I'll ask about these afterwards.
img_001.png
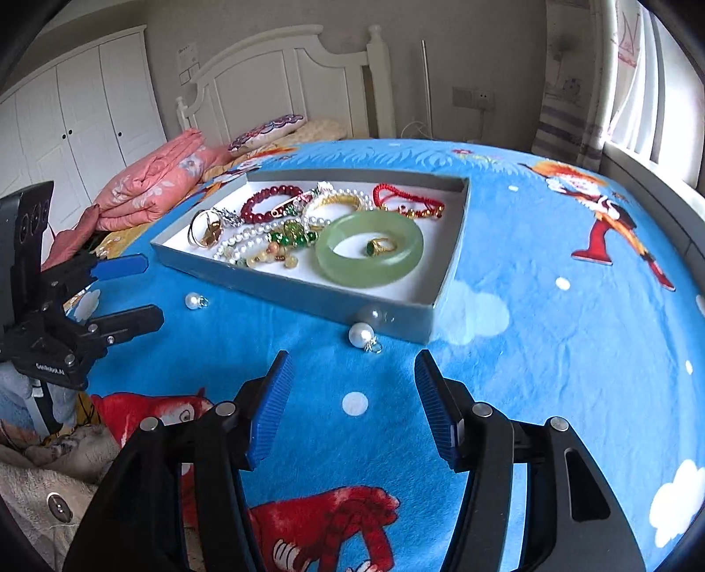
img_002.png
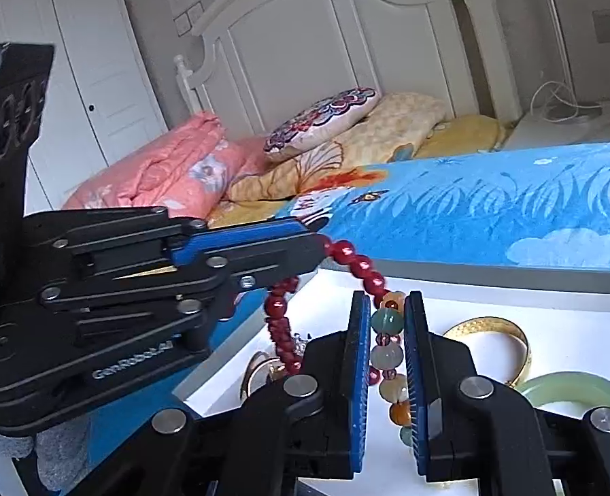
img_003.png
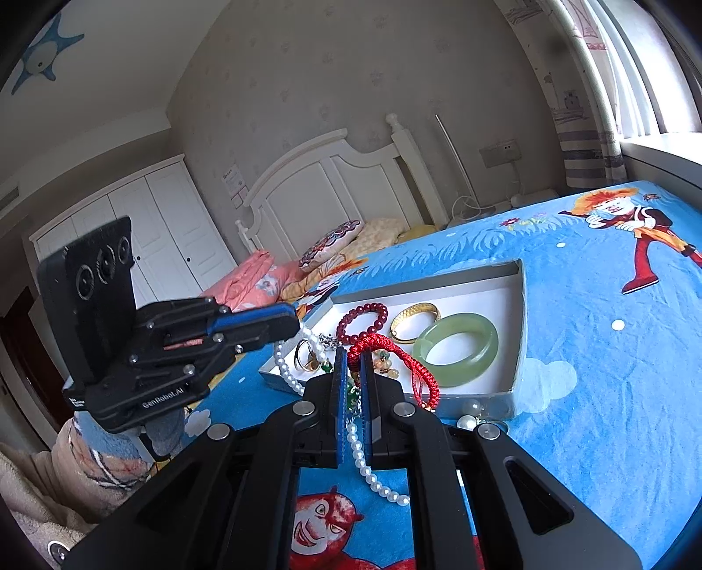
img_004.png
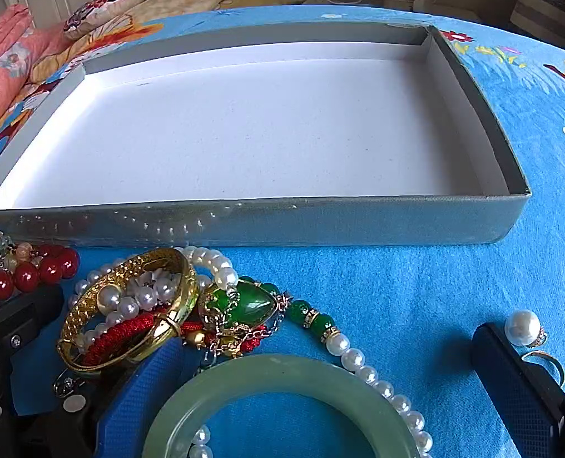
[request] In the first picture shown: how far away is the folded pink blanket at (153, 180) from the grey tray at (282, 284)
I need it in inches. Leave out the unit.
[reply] 45
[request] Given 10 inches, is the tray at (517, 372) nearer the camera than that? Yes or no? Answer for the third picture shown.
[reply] yes
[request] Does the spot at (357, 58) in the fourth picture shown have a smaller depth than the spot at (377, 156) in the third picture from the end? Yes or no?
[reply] yes
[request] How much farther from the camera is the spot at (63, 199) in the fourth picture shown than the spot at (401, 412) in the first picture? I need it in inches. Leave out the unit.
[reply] 2
